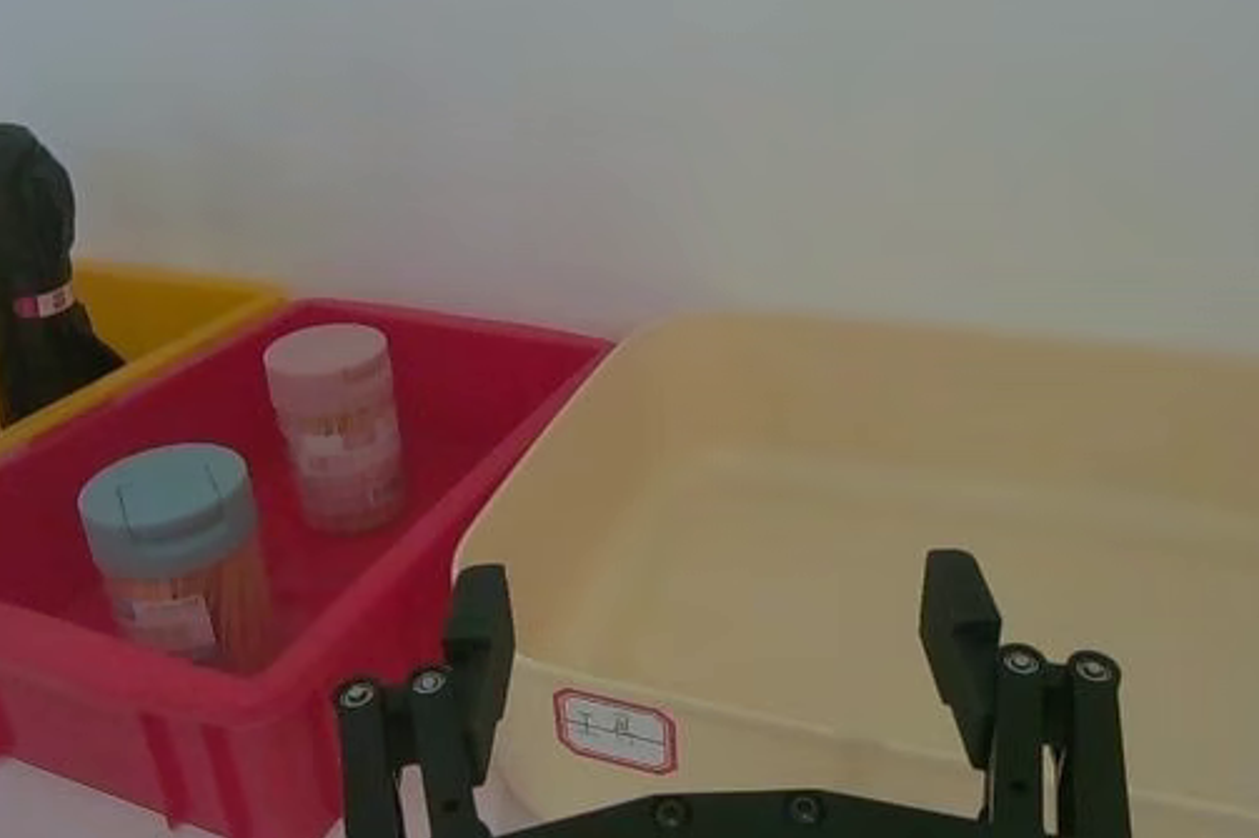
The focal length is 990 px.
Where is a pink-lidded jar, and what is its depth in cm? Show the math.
Location: (331, 378)
Edges: (320, 325), (358, 529)
Apparent size = sqrt((358 - 320)^2 + (529 - 325)^2) = 208 px
Actual size ≈ 9.0 cm
Depth = focal length * actual size / apparent size = 990 * 9.0 / 208 = 42.8 cm
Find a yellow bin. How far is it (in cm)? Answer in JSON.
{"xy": [158, 316], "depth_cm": 53.4}
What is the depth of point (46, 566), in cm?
37.1
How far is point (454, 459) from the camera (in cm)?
48.3
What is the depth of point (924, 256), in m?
0.43
